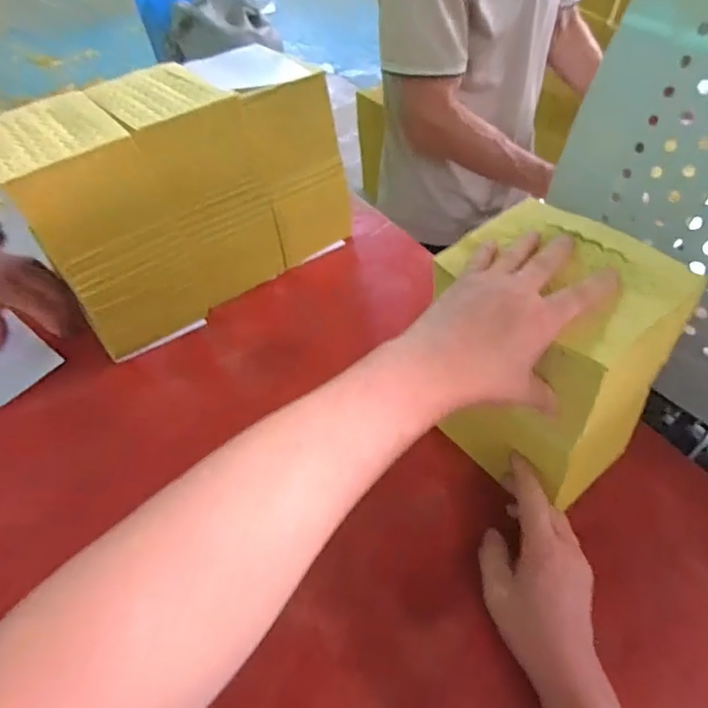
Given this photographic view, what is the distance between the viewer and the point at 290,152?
2.038 ft

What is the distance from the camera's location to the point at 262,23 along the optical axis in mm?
2166

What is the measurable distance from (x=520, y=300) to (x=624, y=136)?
0.255 meters

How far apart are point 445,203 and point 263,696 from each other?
2.628 feet

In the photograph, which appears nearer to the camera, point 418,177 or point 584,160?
point 584,160

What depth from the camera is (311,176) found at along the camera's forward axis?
25.66 inches

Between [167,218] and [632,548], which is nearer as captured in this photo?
[632,548]

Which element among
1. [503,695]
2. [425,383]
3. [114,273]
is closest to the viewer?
[425,383]

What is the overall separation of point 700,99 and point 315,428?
423mm

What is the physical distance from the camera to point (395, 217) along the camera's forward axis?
1.008m

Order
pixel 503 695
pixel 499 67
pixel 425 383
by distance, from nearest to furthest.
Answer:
1. pixel 425 383
2. pixel 503 695
3. pixel 499 67

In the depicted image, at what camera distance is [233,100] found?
0.556m

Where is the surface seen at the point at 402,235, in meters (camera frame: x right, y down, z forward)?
(0.074, -0.173, 0.745)

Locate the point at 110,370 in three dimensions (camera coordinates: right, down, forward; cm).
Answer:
(-26.7, 1.7, 61.4)

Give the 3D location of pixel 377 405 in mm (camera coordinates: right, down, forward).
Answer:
(14, 26, 272)

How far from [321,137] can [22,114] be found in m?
0.309

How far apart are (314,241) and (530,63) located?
0.505m

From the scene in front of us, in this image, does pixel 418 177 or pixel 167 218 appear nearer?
pixel 167 218

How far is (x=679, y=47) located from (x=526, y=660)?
0.495m

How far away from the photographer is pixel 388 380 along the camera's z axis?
28.2 centimetres

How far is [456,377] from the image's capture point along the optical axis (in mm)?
304

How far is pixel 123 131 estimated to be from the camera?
1.682 feet

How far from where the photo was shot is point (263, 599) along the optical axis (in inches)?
8.82
